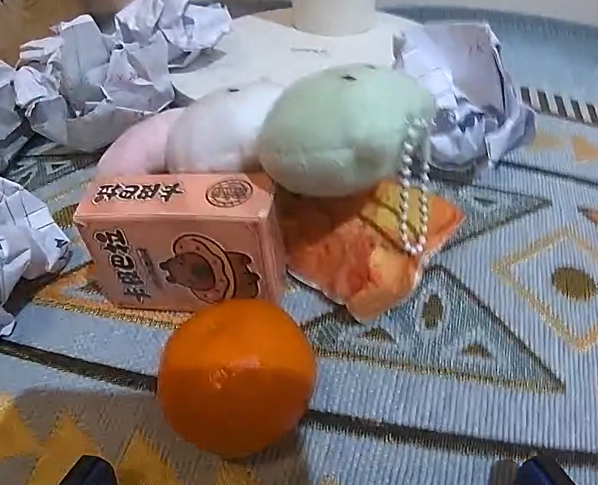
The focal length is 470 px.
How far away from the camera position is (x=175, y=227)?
0.118 m

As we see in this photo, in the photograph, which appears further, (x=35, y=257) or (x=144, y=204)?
(x=35, y=257)

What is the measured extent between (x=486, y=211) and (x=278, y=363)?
0.119 metres

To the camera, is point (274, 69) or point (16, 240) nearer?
point (16, 240)

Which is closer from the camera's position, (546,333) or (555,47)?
(546,333)

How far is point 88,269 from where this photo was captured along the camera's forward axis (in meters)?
0.155

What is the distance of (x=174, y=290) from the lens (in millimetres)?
134

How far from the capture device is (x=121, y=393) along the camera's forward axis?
12.1 cm

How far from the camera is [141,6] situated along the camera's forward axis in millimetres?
227

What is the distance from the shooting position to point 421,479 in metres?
0.101

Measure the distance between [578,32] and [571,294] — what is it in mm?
244

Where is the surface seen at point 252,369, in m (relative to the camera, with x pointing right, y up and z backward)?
(-0.010, -0.027, -0.096)

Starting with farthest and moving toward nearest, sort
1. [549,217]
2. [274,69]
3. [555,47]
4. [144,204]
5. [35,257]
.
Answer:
[555,47] → [274,69] → [549,217] → [35,257] → [144,204]

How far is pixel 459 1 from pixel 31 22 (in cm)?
30.8

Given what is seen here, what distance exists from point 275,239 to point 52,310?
0.270ft

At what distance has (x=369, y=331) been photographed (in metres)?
0.134

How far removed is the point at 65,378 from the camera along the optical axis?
0.125m

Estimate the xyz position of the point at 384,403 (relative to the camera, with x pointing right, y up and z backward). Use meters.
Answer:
(0.023, -0.042, -0.117)

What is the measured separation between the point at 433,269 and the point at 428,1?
0.240 meters

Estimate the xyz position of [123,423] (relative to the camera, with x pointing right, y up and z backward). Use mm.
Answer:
(-49, -48, -115)

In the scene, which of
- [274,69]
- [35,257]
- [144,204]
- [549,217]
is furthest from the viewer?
[274,69]

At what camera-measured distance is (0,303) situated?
0.134 m

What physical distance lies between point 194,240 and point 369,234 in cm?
4.9
